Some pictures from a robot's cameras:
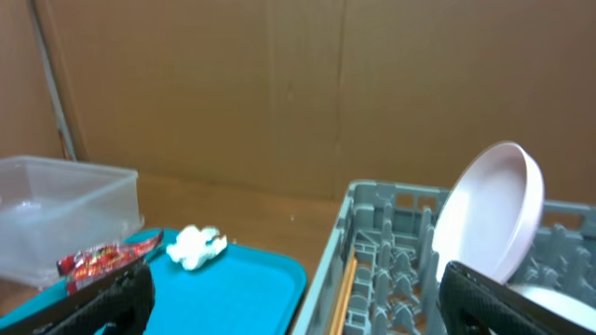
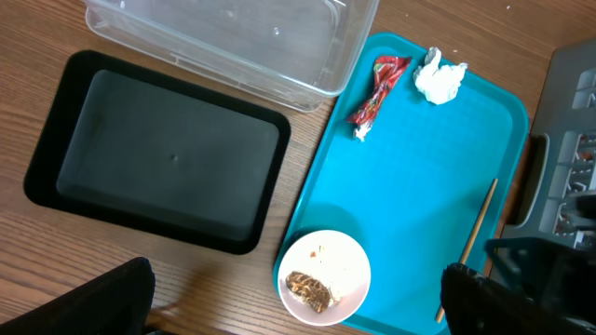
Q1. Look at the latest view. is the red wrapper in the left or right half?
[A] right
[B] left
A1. [A]

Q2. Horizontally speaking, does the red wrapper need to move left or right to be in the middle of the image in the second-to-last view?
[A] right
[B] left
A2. [A]

